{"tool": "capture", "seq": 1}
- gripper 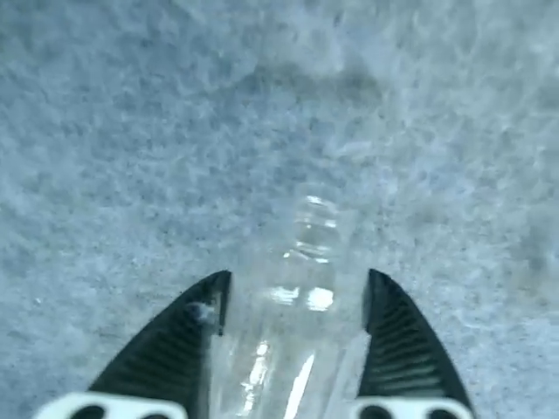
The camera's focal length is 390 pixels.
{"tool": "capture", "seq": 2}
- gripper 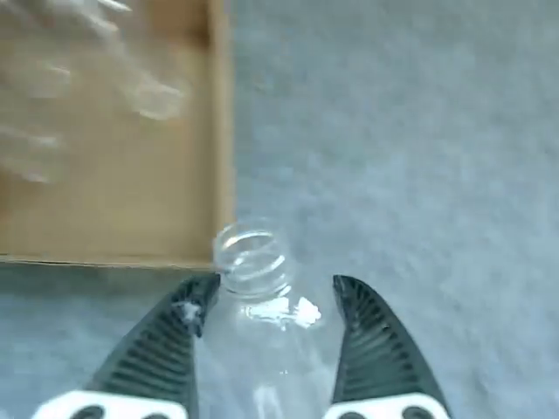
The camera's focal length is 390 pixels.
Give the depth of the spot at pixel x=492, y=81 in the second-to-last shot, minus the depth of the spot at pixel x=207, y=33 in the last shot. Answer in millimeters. -155 mm.
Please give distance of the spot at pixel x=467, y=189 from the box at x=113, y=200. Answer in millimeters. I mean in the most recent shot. 234 mm.
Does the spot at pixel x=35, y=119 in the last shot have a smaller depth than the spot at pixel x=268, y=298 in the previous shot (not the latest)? No.
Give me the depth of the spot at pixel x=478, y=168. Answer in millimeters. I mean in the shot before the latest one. 114 mm.
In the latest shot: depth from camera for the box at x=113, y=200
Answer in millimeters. 251 mm.
